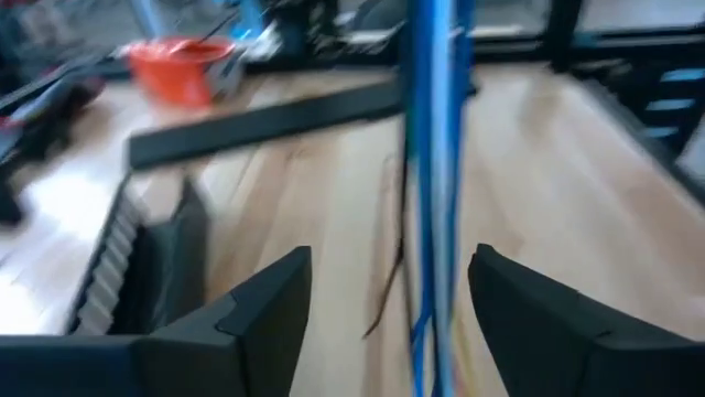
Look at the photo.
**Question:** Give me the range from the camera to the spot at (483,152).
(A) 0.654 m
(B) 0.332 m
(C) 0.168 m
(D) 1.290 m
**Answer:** (B) 0.332 m

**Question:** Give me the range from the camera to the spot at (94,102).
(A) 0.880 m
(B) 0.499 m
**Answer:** (B) 0.499 m

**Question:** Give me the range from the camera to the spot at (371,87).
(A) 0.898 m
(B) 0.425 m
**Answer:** (B) 0.425 m

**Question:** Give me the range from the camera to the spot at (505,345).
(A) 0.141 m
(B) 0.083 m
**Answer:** (B) 0.083 m

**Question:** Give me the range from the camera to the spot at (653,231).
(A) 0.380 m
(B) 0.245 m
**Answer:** (B) 0.245 m

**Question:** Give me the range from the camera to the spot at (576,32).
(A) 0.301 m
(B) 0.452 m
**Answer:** (B) 0.452 m

